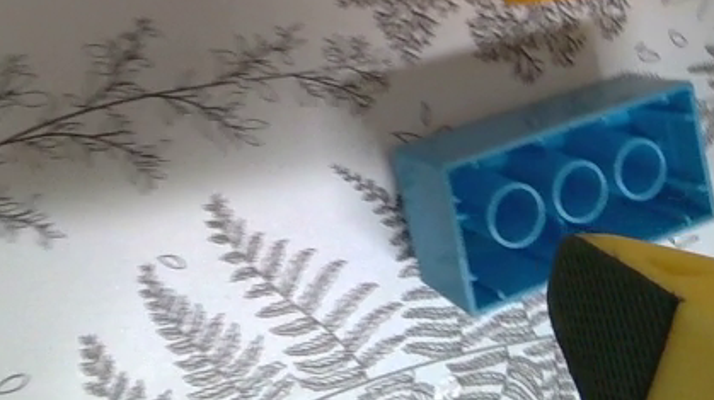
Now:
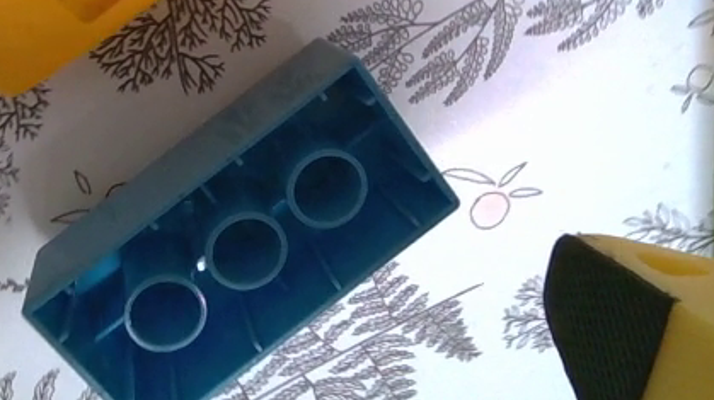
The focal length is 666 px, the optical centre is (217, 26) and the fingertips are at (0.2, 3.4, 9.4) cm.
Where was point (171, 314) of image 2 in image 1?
[514, 218]
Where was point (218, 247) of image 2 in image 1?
[565, 181]
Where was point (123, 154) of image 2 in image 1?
[460, 105]
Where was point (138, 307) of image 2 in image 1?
[503, 202]
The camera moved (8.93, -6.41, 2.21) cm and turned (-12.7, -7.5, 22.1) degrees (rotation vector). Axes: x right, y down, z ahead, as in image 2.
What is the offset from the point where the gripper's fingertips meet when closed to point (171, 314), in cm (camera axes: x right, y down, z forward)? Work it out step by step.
Match in image 1: (514, 218)
Lens distortion: small
Corrected for the turn = (514, 218) rotated by (12.7, 7.5, -22.1) degrees = (643, -71)
Disparity in x = 643 - 171 = 472 px
Pixels from centre = 643 - 217 = 426 px
Depth = (focal length * move right - pixels from centre * move ahead) / disparity = (666 * 8.93 - 426 * 2.21) / 472 = (5947.38 - 941.46) / 472 = 5005.92 / 472 = 10.6 cm
Right of the camera = (x - centre x) * depth / focal length = (171 - 217) * 10.6 / 666 = -0.7 cm
Down from the camera = (y - centre y) * depth / focal length = (314 - 26) * 10.6 / 666 = 4.6 cm
From the fingertips = (right, down, depth) - fingertips = (-0.7, 4.6, 10.6) - (0.2, 3.4, 9.4) = (-0.9, 1.2, 1.2) cm
Between the fingers? maybe
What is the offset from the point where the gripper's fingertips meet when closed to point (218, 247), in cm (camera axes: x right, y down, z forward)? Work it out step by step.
Match in image 1: (565, 181)
Lens distortion: small
Corrected for the turn = (565, 181) rotated by (12.7, 7.5, -22.1) degrees = (689, -129)
Disparity in x = 689 - 218 = 471 px
Pixels from centre = 689 - 217 = 472 px
Depth = (focal length * move right - pixels from centre * move ahead) / disparity = (666 * 8.93 - 472 * 2.21) / 471 = (5947.38 - 1043.12) / 471 = 4904.26 / 471 = 10.4 cm
Right of the camera = (x - centre x) * depth / focal length = (218 - 217) * 10.4 / 666 = 0.0 cm
Down from the camera = (y - centre y) * depth / focal length = (247 - 26) * 10.4 / 666 = 3.5 cm
From the fingertips = (right, down, depth) - fingertips = (0.0, 3.5, 10.4) - (0.2, 3.4, 9.4) = (-0.2, 0.1, 1.0) cm
Between the fingers? maybe
